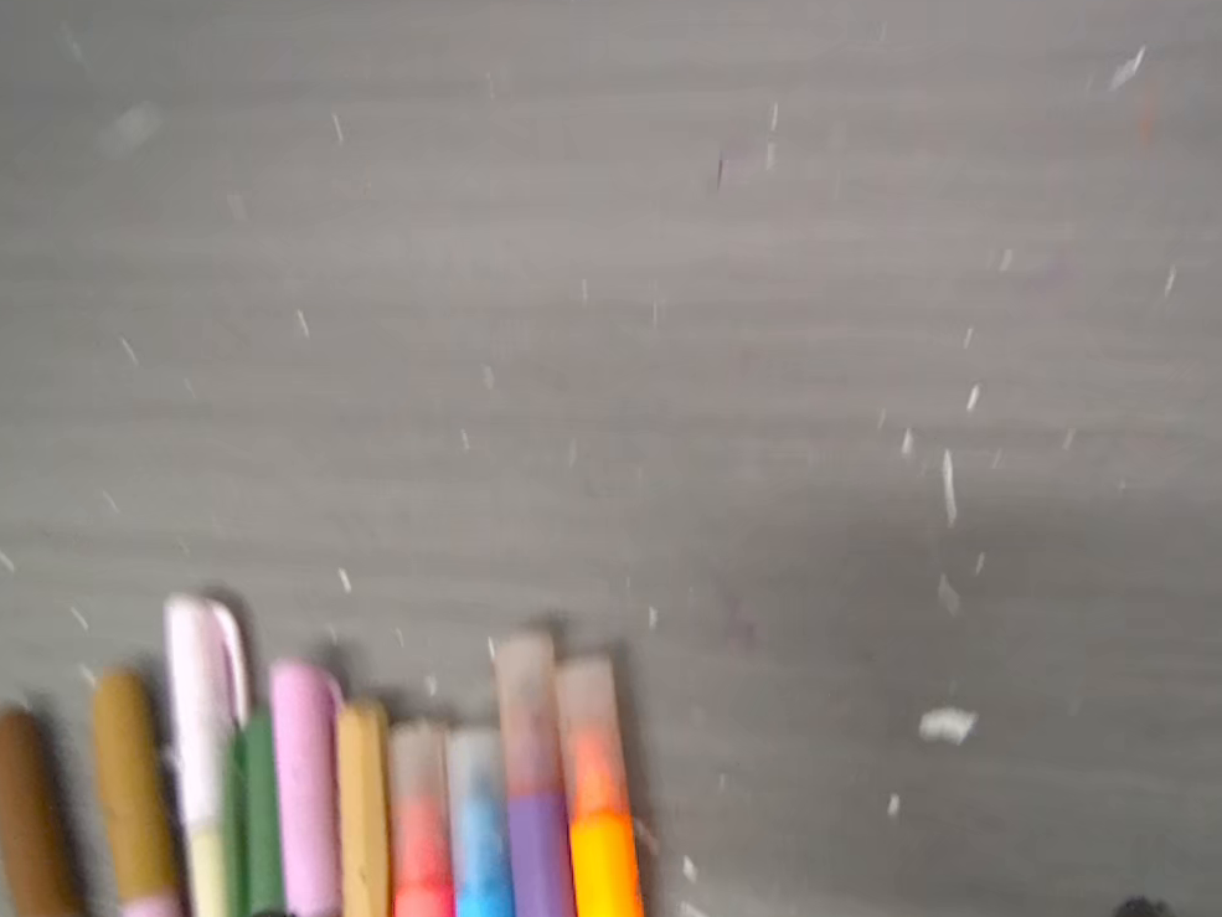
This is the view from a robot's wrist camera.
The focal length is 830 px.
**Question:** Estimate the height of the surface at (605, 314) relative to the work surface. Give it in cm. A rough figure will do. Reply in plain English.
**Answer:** It's 0 centimetres up.

